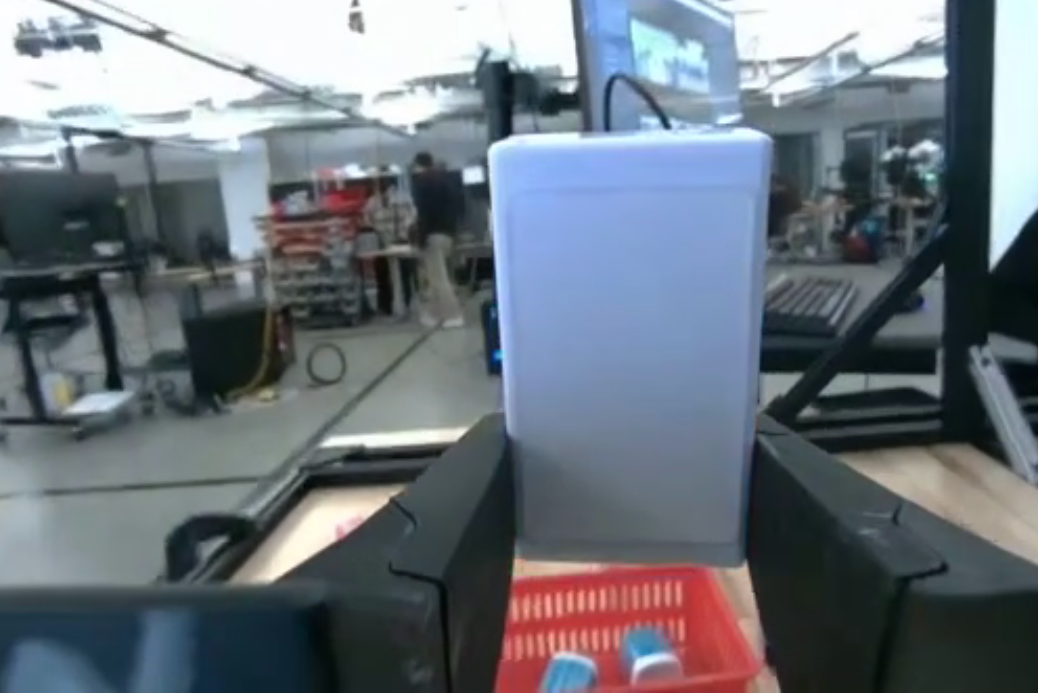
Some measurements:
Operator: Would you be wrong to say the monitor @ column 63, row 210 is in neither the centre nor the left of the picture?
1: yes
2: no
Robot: 1
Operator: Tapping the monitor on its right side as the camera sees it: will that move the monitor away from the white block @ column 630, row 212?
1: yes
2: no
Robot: 1
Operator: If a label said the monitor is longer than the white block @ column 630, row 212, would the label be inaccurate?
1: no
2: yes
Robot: 1
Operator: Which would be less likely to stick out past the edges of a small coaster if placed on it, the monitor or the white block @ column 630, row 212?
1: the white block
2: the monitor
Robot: 1
